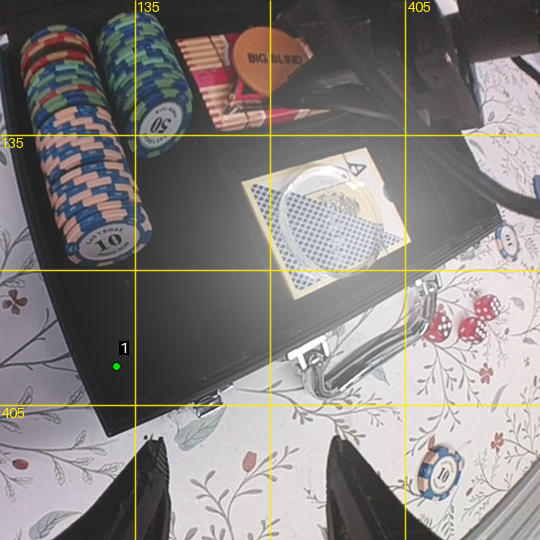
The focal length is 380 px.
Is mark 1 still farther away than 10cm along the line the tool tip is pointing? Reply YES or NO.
NO.
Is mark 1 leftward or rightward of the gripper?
left
